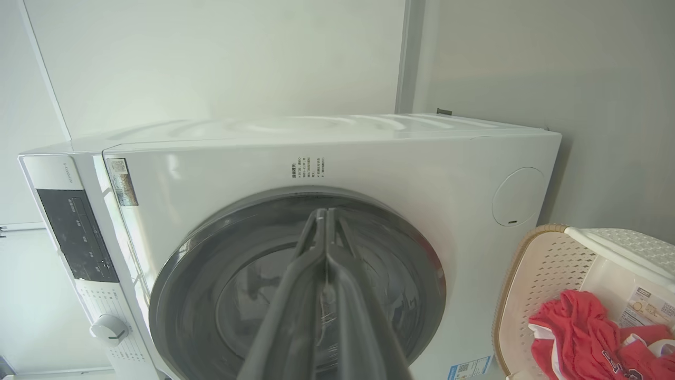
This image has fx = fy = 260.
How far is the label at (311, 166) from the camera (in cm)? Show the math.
Actual size ≈ 4.8 cm
Opposite edges: (290, 167), (324, 166)
Size in the image = √((324 - 290)² + (167 - 166)²) = 34 px
Distance from the camera = focal length · actual size / size in the image = 260 · 4.8 / 34 = 36.7 cm
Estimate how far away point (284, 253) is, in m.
0.407
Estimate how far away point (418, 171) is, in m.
0.404
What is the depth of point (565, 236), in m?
0.373
